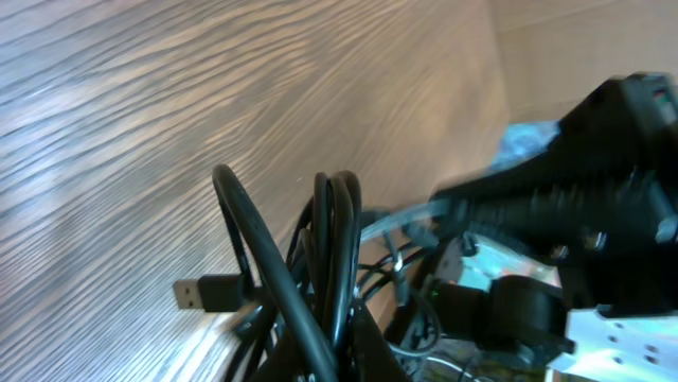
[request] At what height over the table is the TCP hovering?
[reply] 16.8 centimeters
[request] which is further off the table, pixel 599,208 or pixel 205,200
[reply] pixel 599,208
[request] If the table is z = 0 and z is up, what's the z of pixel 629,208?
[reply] 22.8 centimeters
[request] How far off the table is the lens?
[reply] 23.2 centimeters
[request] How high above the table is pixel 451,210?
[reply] 16.8 centimeters
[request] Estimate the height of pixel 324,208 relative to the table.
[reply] 16.4 centimeters
